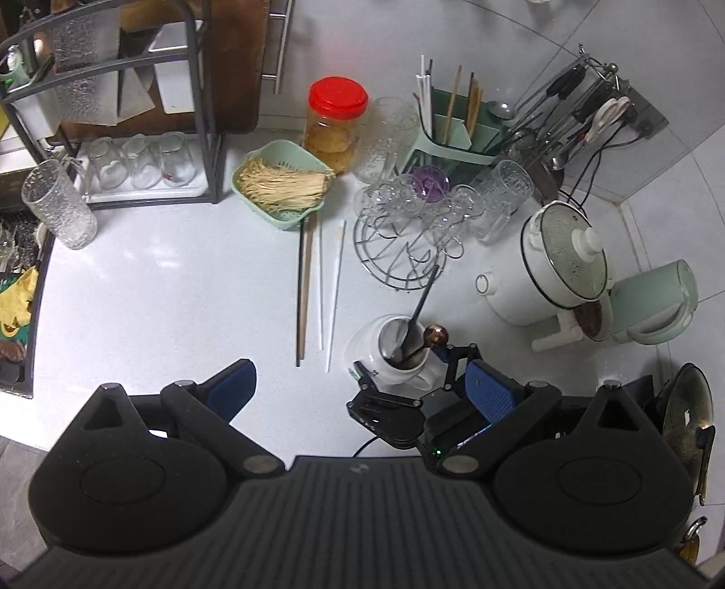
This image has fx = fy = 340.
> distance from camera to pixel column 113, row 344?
Roughly 40.6 cm
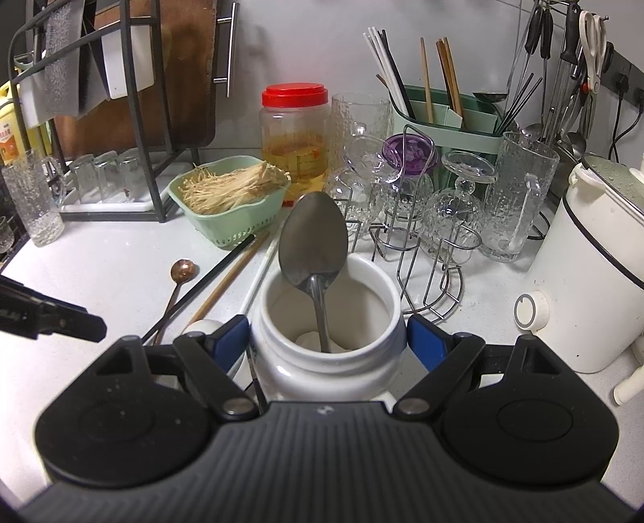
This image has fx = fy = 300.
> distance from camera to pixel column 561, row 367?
Roughly 6.0 cm
